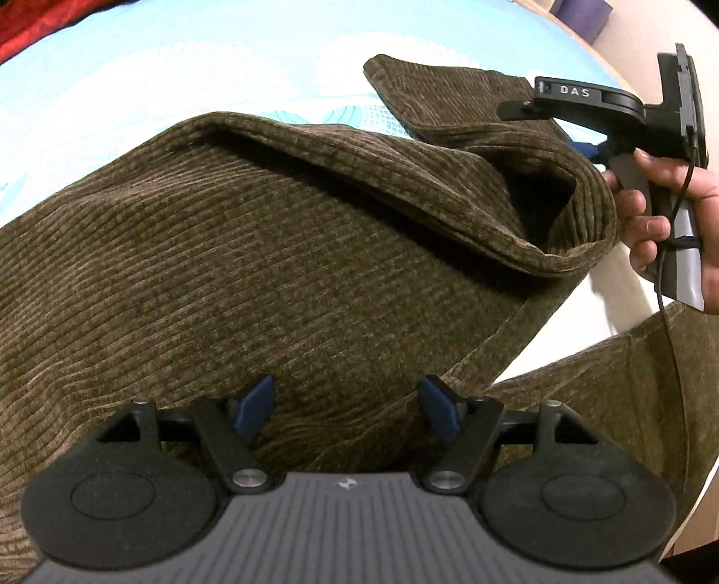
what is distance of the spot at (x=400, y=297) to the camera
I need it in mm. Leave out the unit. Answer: 180
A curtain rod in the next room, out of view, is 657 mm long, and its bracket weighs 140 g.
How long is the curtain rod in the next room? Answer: The curtain rod is 657 mm long.
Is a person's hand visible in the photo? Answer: Yes, a hand is visible at the right side of the photo.
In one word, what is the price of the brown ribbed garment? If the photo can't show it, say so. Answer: Unknown
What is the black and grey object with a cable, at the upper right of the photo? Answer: A hand-held gripper device
